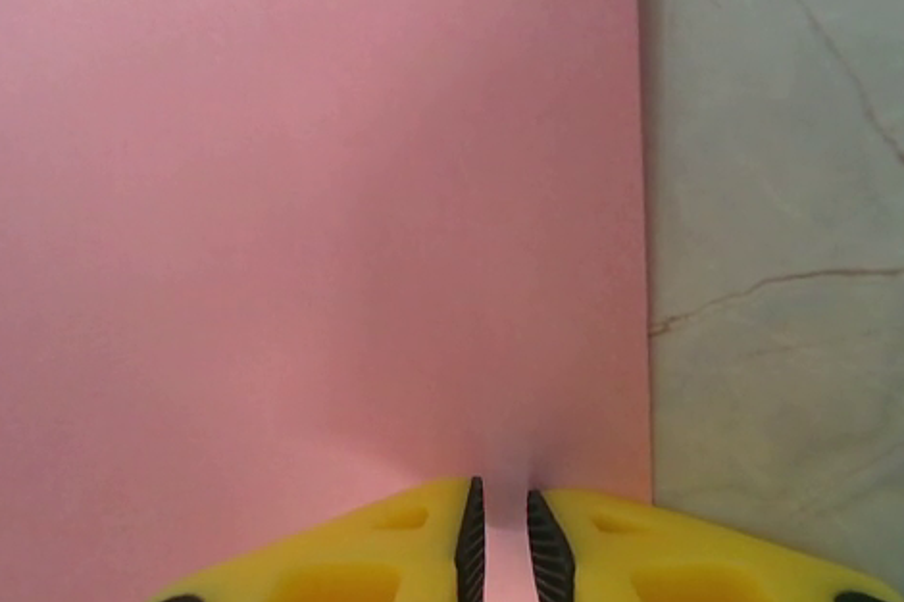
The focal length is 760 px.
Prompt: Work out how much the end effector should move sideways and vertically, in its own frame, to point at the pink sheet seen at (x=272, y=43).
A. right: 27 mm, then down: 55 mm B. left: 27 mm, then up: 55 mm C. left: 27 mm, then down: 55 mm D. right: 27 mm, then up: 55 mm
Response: B. left: 27 mm, then up: 55 mm

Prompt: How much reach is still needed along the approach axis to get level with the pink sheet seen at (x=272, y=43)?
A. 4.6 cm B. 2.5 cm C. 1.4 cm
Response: C. 1.4 cm

